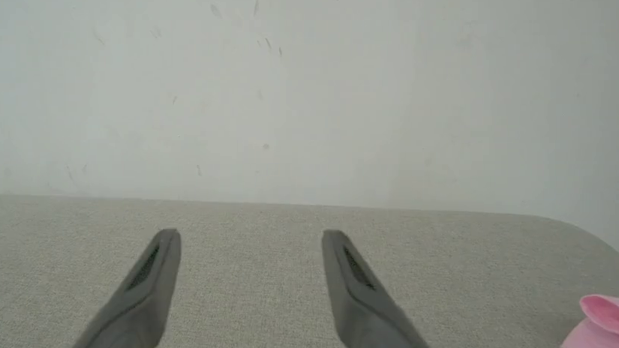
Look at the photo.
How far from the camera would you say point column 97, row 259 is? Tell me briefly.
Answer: About 342 mm from the camera.
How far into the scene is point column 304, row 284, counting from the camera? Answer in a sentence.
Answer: It's about 330 mm away.
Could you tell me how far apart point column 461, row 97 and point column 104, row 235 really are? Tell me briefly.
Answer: Roughly 535 mm.
